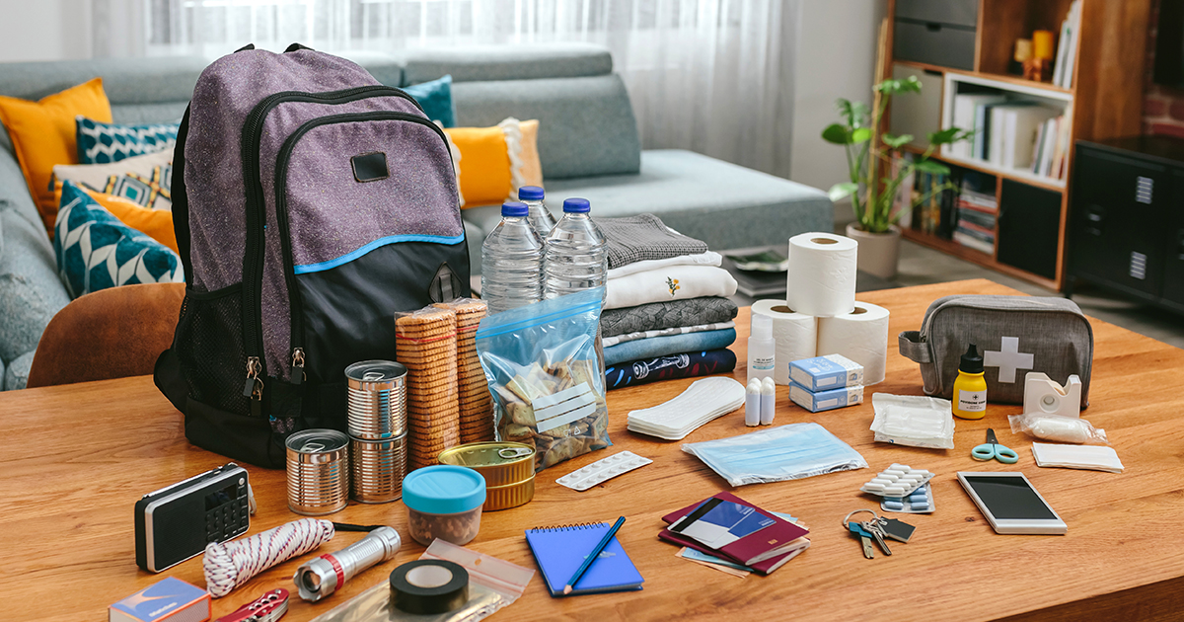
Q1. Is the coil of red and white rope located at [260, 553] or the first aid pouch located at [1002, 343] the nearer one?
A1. Going with the coil of red and white rope.

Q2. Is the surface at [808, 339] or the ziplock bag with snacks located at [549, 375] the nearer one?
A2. Going with the ziplock bag with snacks located at [549, 375].

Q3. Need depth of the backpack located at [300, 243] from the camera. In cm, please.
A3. It's roughly 156 centimeters from the lens.

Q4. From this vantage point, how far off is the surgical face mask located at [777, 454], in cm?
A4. That's 162 centimeters.

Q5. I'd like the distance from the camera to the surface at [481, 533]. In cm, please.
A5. It's about 147 centimeters away.

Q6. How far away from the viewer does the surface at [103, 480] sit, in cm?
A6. Close to 156 centimeters.

